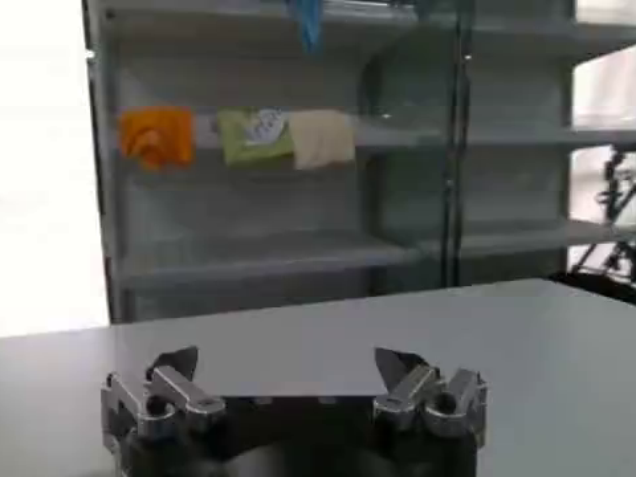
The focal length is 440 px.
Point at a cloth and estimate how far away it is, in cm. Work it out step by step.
Pixel: (155, 129)
Endpoints: (119, 139), (192, 139)
Size in the image = 192 - 119 = 73 px
Physical size ≈ 18.2 cm
Distance from the camera = focal length * physical size / size in the image = 440 * 18.2 / 73 = 109.7 cm
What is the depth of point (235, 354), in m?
0.530
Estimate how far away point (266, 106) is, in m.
1.564
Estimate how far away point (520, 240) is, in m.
1.506
